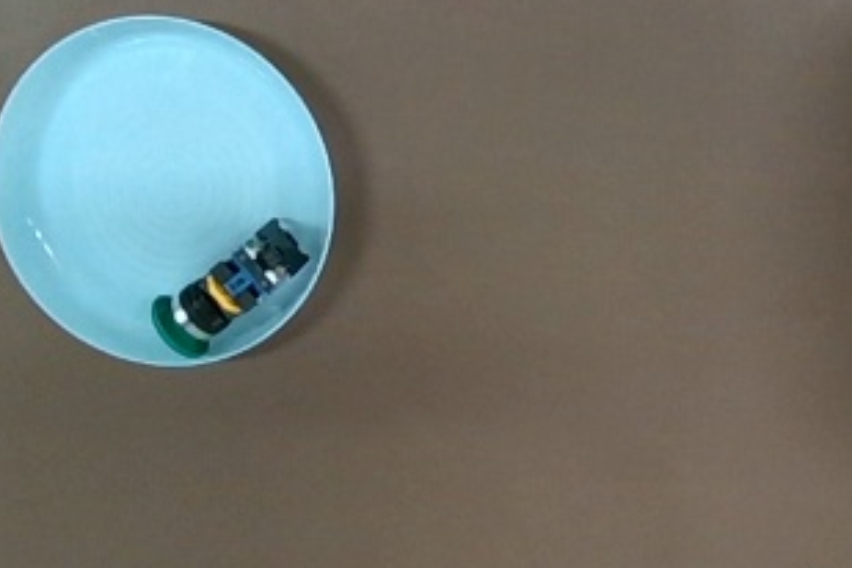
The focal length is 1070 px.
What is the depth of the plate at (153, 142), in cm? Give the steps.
Actual size: about 18.4 cm
Edges: (161, 17), (161, 365)
Size in pixels = 365 - 17 = 348 px
Depth = focal length * actual size / size in pixels = 1070 * 18.4 / 348 = 56.6 cm
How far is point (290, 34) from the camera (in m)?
0.551
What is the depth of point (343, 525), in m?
0.595
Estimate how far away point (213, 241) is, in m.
0.571
